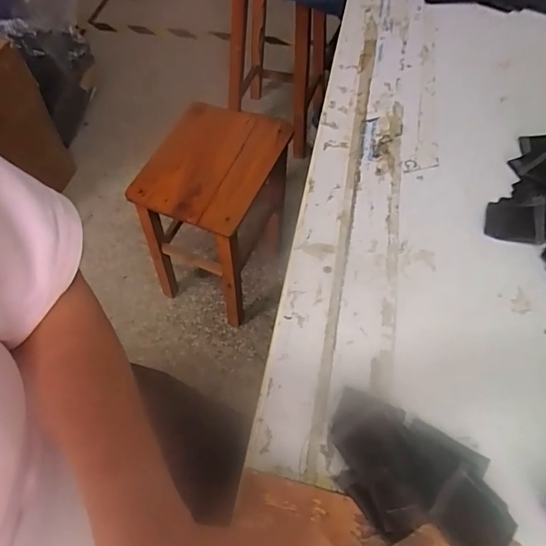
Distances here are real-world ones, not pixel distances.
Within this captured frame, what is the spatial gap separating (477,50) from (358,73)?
162mm

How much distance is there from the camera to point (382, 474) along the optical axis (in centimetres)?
32.7

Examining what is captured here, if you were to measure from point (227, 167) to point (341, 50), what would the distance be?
13.98 inches

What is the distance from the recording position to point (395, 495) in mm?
318

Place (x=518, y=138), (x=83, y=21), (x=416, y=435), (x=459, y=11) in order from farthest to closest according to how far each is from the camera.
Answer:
(x=83, y=21) > (x=459, y=11) > (x=518, y=138) > (x=416, y=435)

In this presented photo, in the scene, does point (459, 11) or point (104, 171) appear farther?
point (104, 171)

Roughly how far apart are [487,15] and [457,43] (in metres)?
0.085

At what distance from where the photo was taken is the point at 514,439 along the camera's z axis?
36.2cm

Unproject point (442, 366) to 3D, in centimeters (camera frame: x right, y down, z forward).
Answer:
(13.4, 7.5, 39.0)

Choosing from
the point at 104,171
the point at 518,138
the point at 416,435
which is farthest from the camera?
the point at 104,171

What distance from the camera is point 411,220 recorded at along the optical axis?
0.469m

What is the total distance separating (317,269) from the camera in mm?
435

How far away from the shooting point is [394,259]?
17.49 inches

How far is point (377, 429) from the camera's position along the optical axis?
0.350m

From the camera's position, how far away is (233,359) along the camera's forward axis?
1221 millimetres

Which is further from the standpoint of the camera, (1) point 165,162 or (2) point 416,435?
(1) point 165,162

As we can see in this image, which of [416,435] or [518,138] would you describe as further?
[518,138]

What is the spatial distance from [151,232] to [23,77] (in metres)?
0.646

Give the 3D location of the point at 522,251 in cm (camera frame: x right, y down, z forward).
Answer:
(22.7, -2.1, 45.0)

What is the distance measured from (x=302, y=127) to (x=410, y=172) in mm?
1207

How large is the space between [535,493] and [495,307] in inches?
5.79

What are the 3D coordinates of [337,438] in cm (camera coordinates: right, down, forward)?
(4.4, 12.0, 34.3)

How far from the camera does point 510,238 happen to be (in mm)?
459
